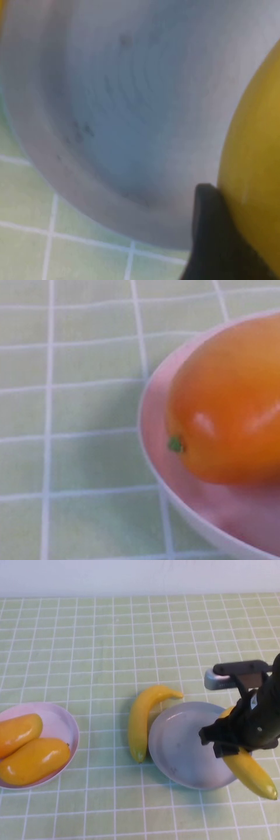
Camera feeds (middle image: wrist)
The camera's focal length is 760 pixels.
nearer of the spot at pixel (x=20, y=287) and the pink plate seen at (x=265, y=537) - the pink plate seen at (x=265, y=537)
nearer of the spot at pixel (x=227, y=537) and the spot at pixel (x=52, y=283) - the spot at pixel (x=227, y=537)
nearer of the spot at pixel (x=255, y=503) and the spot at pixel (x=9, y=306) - the spot at pixel (x=255, y=503)
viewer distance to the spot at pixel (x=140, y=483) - 32 centimeters
